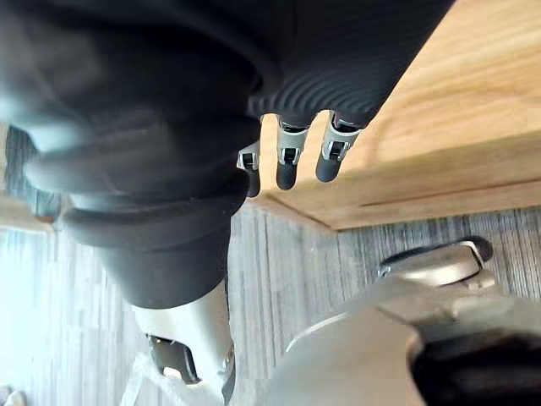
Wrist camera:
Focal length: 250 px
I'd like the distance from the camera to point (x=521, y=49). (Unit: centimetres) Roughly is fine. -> About 15 centimetres.
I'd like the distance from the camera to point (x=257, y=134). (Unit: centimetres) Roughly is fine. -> About 6 centimetres.
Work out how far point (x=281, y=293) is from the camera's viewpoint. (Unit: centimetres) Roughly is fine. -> About 67 centimetres.
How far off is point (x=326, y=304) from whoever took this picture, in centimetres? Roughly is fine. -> About 62 centimetres.
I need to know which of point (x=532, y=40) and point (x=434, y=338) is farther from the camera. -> Point (x=532, y=40).
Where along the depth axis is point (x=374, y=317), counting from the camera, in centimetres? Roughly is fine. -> About 9 centimetres.
